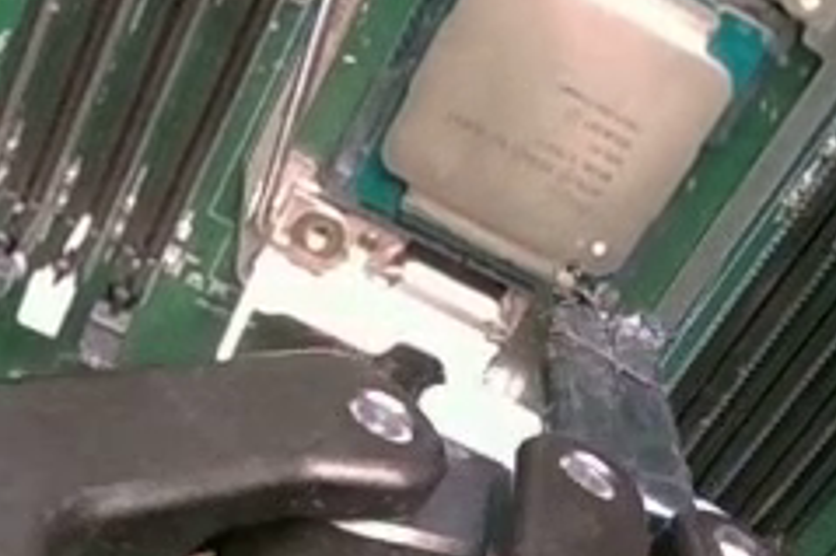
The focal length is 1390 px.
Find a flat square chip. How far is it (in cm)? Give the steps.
Pixel: (561, 138)
Edges: (434, 33), (680, 180)
Apparent size = √((680 - 434)² + (180 - 33)²) = 287 px
Actual size ≈ 4.3 cm
Distance from the camera = focal length · actual size / apparent size = 1390 · 4.3 / 287 = 20.8 cm
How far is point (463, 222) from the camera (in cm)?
21.9
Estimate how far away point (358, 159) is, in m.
0.217
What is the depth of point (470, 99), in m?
0.206
